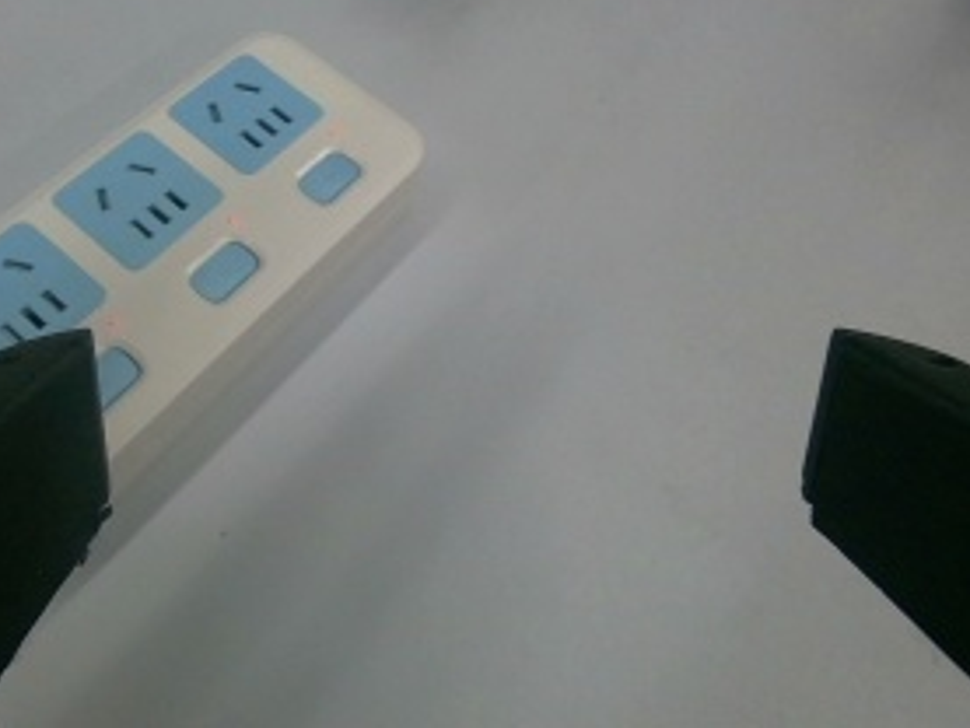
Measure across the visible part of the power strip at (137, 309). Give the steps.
Physical size ≈ 7.5 cm
Endpoints: (43, 186), (209, 402)
Size in the image = √((209 − 43)² + (402 − 186)²) = 272 px
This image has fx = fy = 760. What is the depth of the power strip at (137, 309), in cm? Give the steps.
Distance = focal length × physical size ÷ size in the image = 760 × 7.5 ÷ 272 = 21.0 cm
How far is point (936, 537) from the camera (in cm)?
7.7
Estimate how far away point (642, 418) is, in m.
0.23
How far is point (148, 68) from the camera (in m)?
0.27
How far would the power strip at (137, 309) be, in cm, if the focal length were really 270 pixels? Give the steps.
Distance = focal length × physical size ÷ size in the image = 270 × 7.5 ÷ 272 = 7.4 cm
